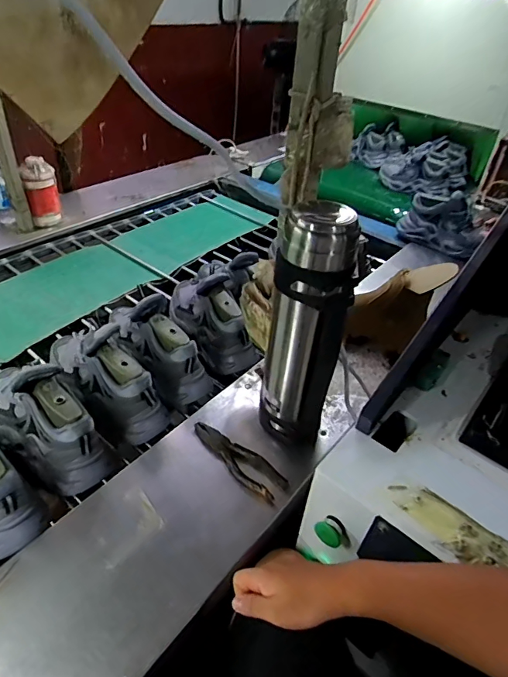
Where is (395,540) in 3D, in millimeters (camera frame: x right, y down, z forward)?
(172, 245, 528)

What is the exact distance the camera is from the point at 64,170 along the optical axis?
5.818 feet

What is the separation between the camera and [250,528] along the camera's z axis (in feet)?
2.176

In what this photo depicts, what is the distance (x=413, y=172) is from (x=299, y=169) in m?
1.897

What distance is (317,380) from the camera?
68.4 centimetres

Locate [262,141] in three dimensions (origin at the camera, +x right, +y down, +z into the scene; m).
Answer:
(0.047, -1.130, 2.494)

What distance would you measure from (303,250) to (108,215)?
1.175 metres

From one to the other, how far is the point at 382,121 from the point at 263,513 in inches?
96.16

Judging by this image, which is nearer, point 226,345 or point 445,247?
point 226,345

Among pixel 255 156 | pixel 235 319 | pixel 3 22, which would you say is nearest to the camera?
pixel 3 22

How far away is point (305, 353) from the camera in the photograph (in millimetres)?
661

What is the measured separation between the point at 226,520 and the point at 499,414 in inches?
17.87

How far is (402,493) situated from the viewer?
1.807ft

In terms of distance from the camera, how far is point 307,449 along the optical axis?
780 mm

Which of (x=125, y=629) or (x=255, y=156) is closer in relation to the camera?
(x=125, y=629)

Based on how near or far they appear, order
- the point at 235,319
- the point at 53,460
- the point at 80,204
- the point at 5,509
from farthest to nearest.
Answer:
the point at 80,204 > the point at 235,319 > the point at 53,460 > the point at 5,509

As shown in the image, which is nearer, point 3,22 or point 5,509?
point 3,22

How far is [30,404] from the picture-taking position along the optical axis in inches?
27.53

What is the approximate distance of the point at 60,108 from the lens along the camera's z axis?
12.16 inches

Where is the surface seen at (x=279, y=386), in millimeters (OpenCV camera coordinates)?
(42, 81, 727)

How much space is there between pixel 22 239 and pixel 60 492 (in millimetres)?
927

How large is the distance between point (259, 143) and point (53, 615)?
8.206 ft

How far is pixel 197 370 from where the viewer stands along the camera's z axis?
868 mm
